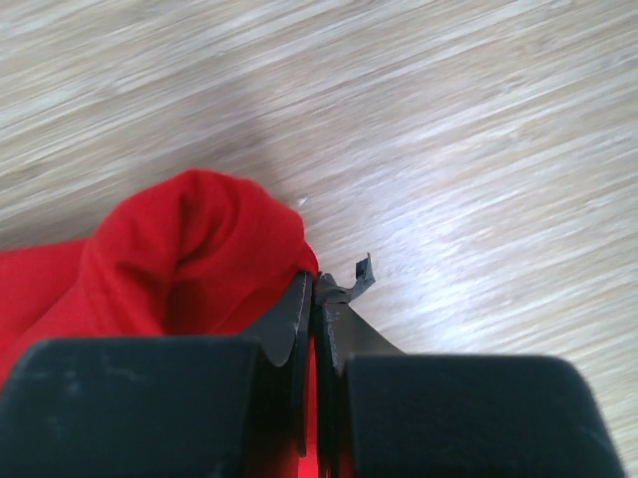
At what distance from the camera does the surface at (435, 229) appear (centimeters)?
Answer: About 17.3 centimetres from the camera.
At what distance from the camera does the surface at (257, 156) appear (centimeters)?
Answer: About 16.4 centimetres from the camera.
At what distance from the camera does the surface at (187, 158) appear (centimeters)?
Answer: About 16.2 centimetres from the camera.
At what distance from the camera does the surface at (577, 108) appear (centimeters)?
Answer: About 16.6 centimetres from the camera.
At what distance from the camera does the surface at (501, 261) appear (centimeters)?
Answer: About 17.7 centimetres from the camera.
